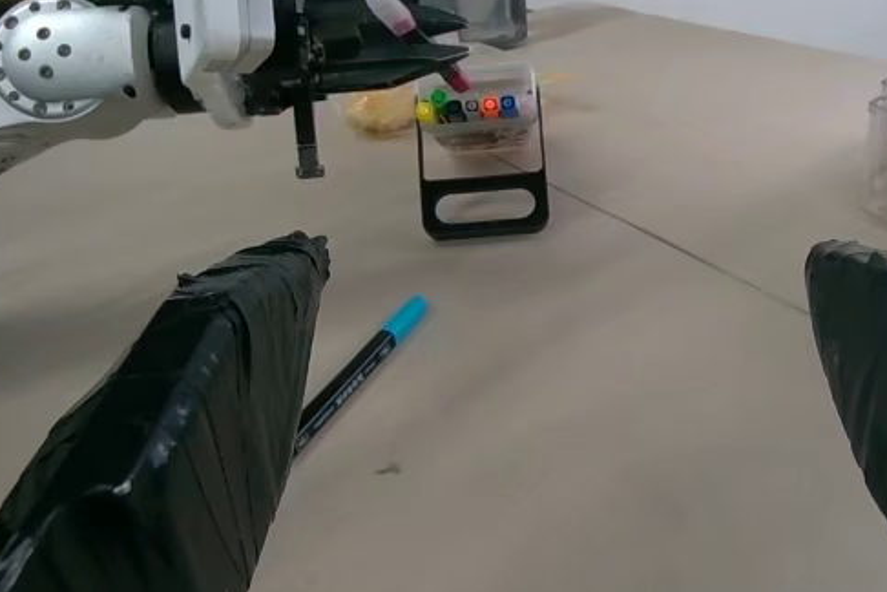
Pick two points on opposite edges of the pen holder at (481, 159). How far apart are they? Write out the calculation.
Actual span ≈ 10.0 cm
Opposite edges: (474, 68), (488, 236)
Span in the image = √((488 − 474)² + (236 − 68)²) = 169 px
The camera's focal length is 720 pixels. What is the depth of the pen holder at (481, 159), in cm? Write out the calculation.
Distance = focal length × actual span ÷ span in the image = 720 × 10.0 ÷ 169 = 42.6 cm
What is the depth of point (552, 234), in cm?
42.1
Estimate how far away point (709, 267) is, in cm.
37.4
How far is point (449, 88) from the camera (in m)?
0.41
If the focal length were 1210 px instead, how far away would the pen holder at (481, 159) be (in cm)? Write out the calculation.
Distance = focal length × actual span ÷ span in the image = 1210 × 10.0 ÷ 169 = 71.6 cm
